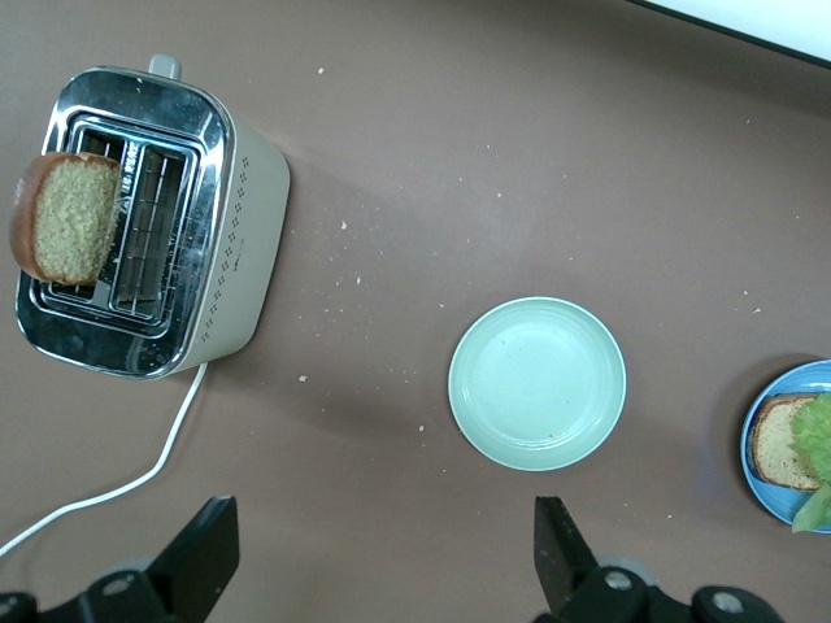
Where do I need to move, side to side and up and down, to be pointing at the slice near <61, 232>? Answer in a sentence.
Adjust 26.6 centimetres left and 10.7 centimetres up.
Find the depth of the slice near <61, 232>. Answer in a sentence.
It's about 38.5 centimetres away.
